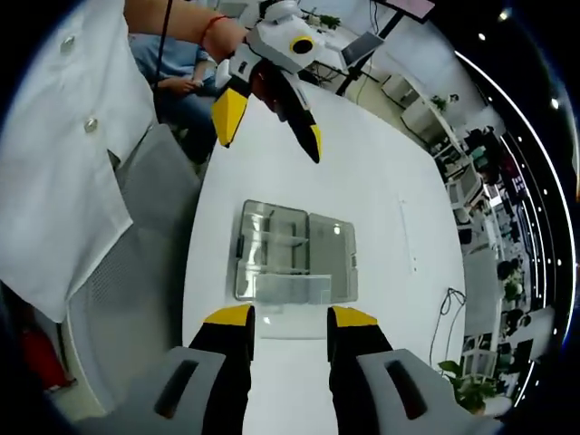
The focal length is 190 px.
1. From the camera's viewpoint, is the spot at (381, 196) closer in than the spot at (372, 90)? (yes/no)
yes
2. The spot at (362, 105): more than 100cm from the lens or not? (yes/no)
yes
3. I'd like to know how much farther the spot at (146, 150) is than the spot at (225, 318) from where the camera is.
about 9.6cm
4. From where this photo was taken, how far away is the spot at (420, 101)?
about 263.5cm
5. Distance of the spot at (397, 162) from the lens?
about 66.6cm
6. The spot at (381, 196) is how far from the spot at (146, 150)?
about 57.6cm
